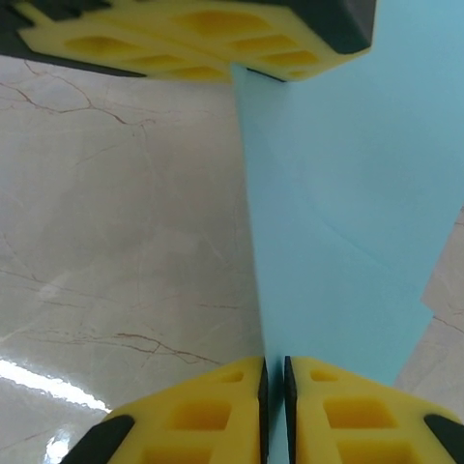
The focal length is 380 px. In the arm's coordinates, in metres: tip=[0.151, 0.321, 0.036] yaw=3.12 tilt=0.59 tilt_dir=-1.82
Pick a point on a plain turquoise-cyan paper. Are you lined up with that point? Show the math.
Plain turquoise-cyan paper: at (365, 152)
Spot straight below the gripper: (264, 355)
Offset right in the picture ≈ 0.035 m
Offset up in the picture ≈ 0.067 m
Picture right, in the arm's axes = (cos(yaw), sin(yaw)) = (cos(3.12), sin(3.12)) = (-1.000, 0.022)
Picture up, in the arm's axes = (-sin(yaw), cos(yaw)) = (-0.022, -1.000)
Move = offset right × picture right + offset up × picture up = 0.035 × (-1.000, 0.022) + 0.067 × (-0.022, -1.000) = (-0.036, -0.066) m
Target = tip + move = (0.151, 0.321) + (-0.036, -0.066) = (0.115, 0.255) m
Length of the move = √((-0.036)² + (-0.066)²) = 0.075 m
Lined up (within 0.02 m)? 0.075 ≥ 0.02, so no
